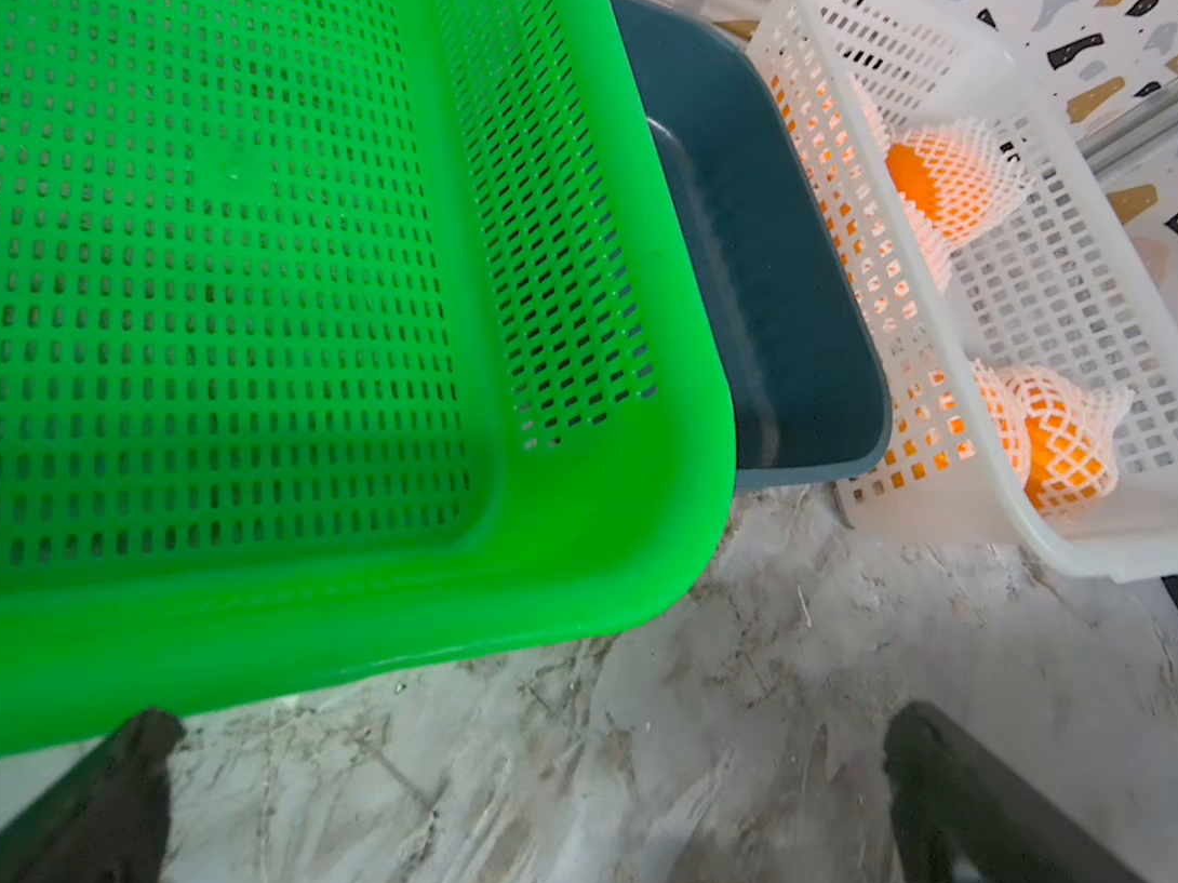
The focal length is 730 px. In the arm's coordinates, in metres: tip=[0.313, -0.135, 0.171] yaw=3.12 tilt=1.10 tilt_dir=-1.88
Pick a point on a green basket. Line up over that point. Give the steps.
Green basket: pixel (172, 673)
Going straight down, the gripper lands at: (261, 784)
Gap right in the image ≈ -0.037 m
Gap up in the image ≈ 0.015 m
Image right, in the arm's axes = (cos(yaw), sin(yaw)) = (cos(3.12), sin(3.12)) = (-1.000, 0.022)
Image up, in the arm's axes = (-sin(yaw), cos(yaw)) = (-0.022, -1.000)
Move = gap right * image right + gap up * image up = -0.037 * (-1.000, 0.022) + 0.015 * (-0.022, -1.000) = (0.037, -0.016) m
New position = tip + move = (0.313, -0.135) + (0.037, -0.016) = (0.350, -0.151) m
Distance to move = sqrt(0.037^2 + (-0.016)^2) = 0.040 m
Lined up before the move (within 0.02 m)? 0.040 >= 0.02, so no
